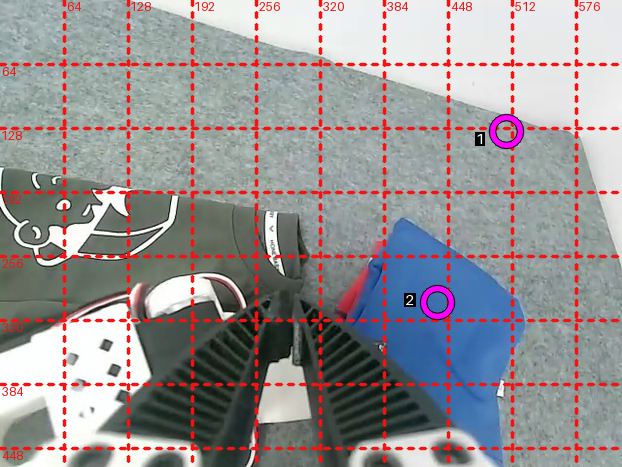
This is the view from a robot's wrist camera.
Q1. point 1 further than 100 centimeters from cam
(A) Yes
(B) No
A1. B

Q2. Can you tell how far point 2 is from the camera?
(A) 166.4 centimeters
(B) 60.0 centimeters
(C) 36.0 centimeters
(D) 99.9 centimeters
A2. C

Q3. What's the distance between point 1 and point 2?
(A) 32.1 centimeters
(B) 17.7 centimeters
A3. A

